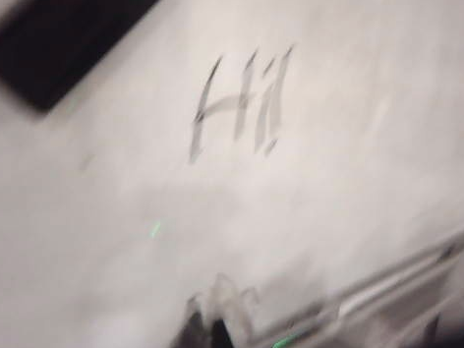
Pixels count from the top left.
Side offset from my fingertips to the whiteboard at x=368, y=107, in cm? right 14.1
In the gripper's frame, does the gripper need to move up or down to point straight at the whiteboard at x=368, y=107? down
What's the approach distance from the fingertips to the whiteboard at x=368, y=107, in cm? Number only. 39.5
